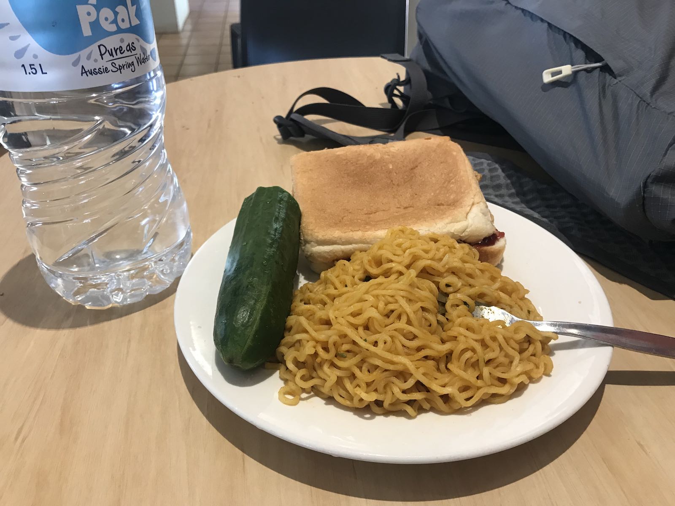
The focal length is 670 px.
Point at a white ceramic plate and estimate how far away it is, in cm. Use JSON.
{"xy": [424, 431], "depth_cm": 31.1}
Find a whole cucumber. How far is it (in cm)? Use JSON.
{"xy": [258, 278], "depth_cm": 35.1}
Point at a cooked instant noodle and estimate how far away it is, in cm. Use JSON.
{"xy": [410, 330], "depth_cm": 34.7}
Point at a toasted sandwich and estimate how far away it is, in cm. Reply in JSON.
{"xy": [390, 197], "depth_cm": 45.5}
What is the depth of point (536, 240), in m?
0.431
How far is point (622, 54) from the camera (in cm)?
43.6
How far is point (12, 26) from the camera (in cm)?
32.4
